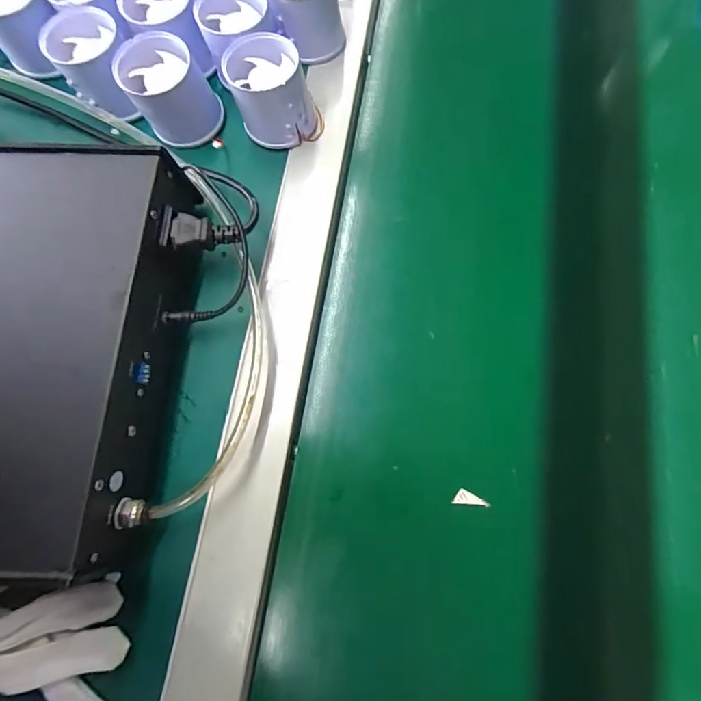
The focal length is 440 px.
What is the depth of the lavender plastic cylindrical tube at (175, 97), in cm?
31.6
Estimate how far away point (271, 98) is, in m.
0.290
